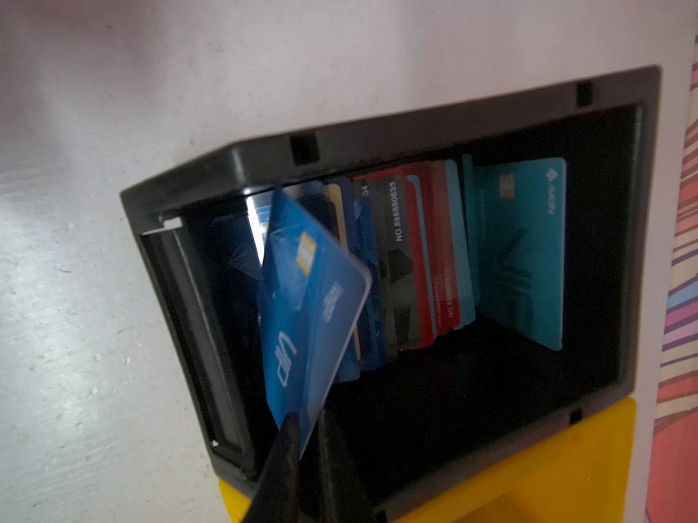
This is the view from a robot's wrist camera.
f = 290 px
Input: Tell me if the point at (396,286) is farther away than the black bin located at (406,132). Yes or no?
Output: Yes.
Input: What's the camera depth reading for the point at (497,291)? Tell me briefly.
Output: Depth: 0.179 m.
Input: In terms of distance from the camera, by what margin does the point at (536,168) exceed the point at (332,130)? Answer in a sentence.
Output: My estimate is 0.072 m.
Input: What's the camera depth reading for the point at (22,196)? Answer in a sentence.
Output: It's roughly 0.102 m from the lens.
